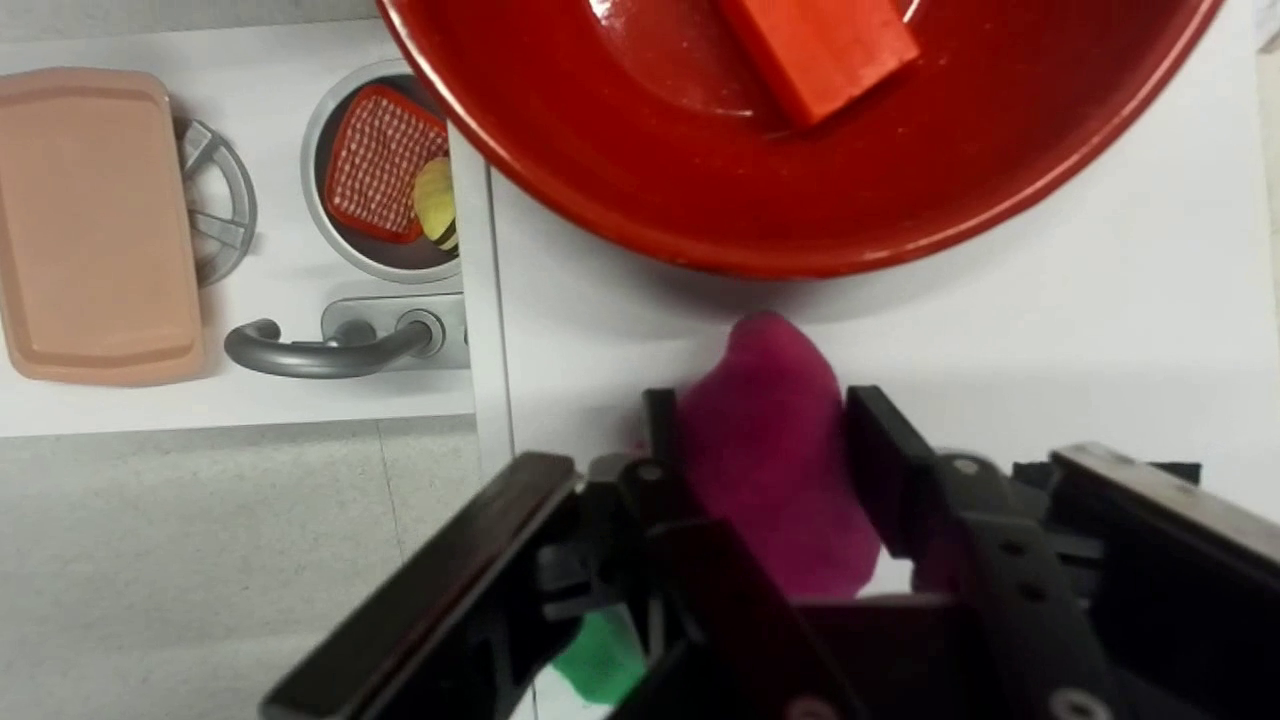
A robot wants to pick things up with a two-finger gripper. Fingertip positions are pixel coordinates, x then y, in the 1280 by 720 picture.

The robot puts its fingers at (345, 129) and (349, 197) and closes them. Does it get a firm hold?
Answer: No

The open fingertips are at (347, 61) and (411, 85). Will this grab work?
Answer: No

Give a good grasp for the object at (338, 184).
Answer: [[315, 151], [379, 175]]

